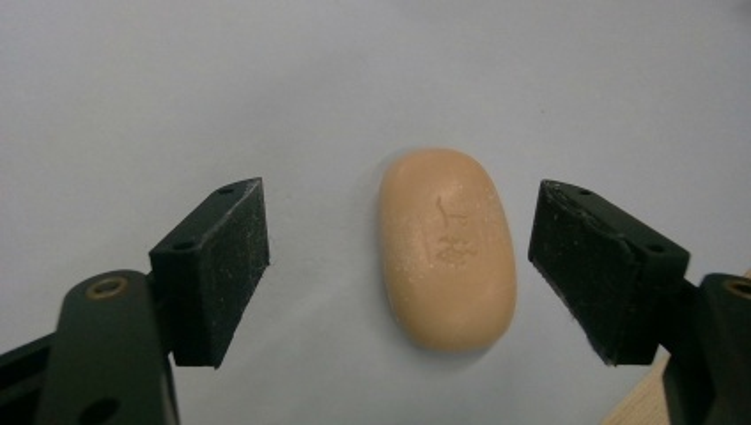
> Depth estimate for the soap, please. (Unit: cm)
The estimated depth of the soap from the camera is 15.8 cm.
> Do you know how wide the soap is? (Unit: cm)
For the soap, the width is 5.6 cm.
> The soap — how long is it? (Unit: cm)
The estimated length of the soap is 8.8 cm.
